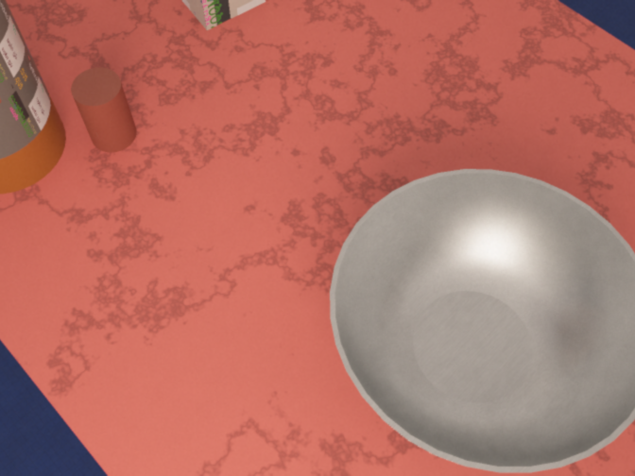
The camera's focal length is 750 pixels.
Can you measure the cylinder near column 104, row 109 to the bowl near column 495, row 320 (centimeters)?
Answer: 30.2
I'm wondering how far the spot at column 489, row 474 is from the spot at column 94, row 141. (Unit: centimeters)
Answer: 35.9
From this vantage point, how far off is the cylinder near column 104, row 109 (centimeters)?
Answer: 51.9
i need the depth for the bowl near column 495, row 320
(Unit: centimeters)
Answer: 49.6
